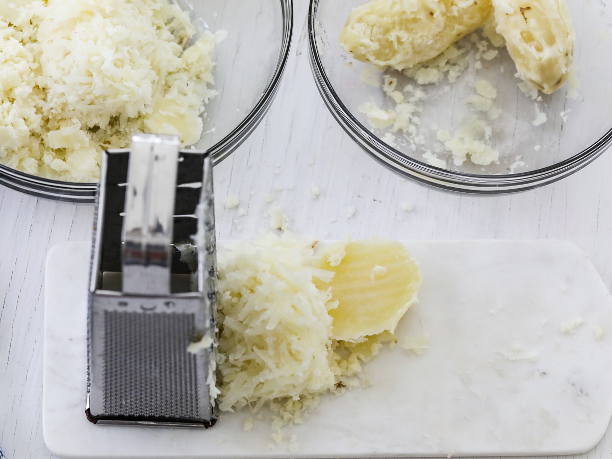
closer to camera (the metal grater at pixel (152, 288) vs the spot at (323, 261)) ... the metal grater at pixel (152, 288)
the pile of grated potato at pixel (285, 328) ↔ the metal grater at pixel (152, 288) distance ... 4.8in
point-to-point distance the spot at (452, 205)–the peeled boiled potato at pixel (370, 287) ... 4.5in
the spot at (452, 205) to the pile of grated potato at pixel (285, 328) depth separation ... 4.5in
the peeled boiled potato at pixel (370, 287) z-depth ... 24.5in
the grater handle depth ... 18.2in
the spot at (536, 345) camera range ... 25.2in
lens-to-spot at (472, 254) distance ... 26.0in
